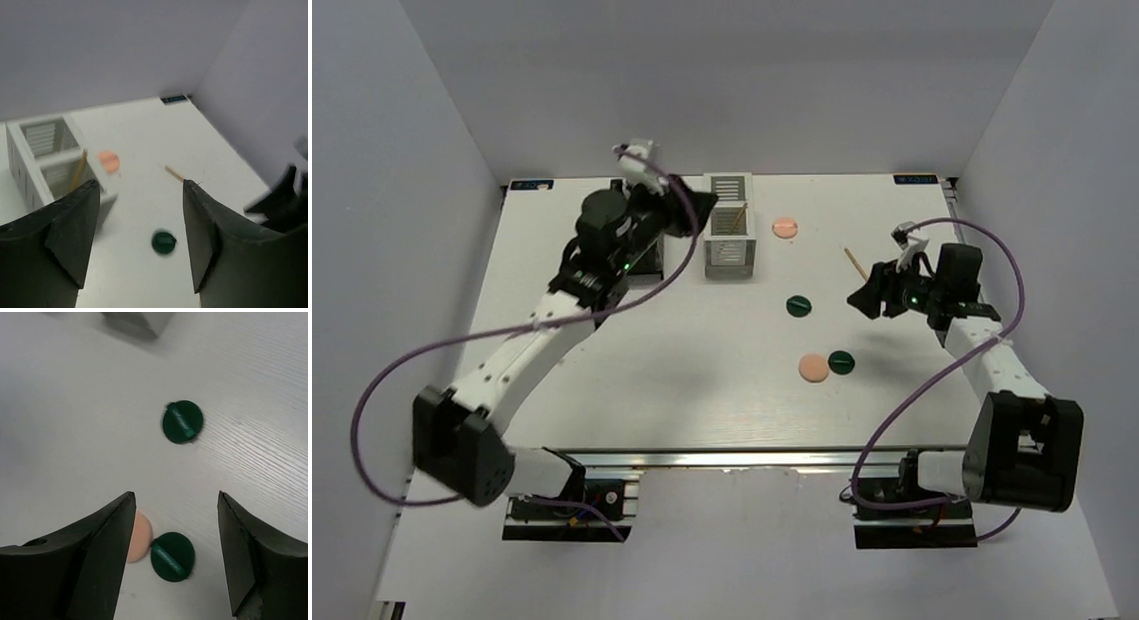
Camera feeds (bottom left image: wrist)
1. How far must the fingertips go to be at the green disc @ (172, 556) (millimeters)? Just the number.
142
